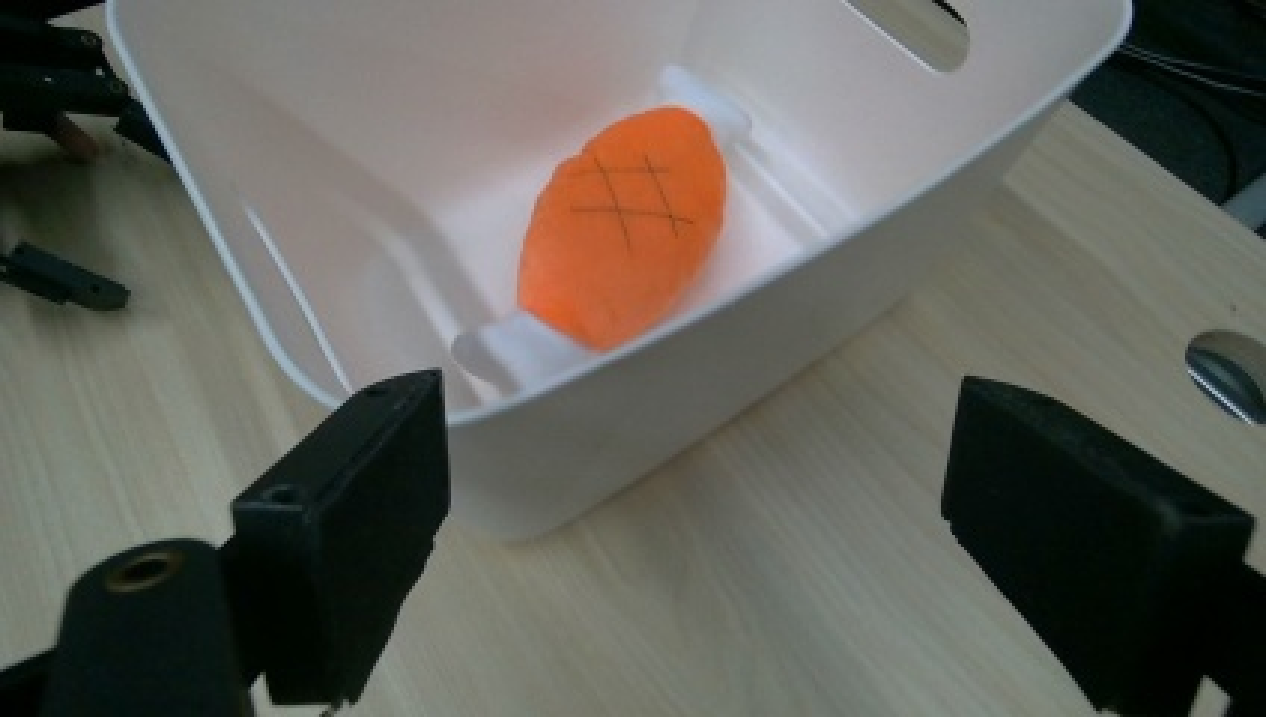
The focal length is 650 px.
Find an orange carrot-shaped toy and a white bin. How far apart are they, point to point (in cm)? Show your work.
Orange carrot-shaped toy: pixel (631, 204), depth: about 26.8 cm
White bin: pixel (371, 123), depth: about 26.7 cm
Difference across the image: about 11.2 cm
Depth difference = 26.8 - 26.7 = 0.1 cm
Distance = sqrt(difference across the image^2 + depth difference^2) = sqrt(11.2^2 + 0.1^2) = 11.2 cm
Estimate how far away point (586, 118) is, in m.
0.334
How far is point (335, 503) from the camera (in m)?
0.065
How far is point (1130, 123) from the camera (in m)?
1.362
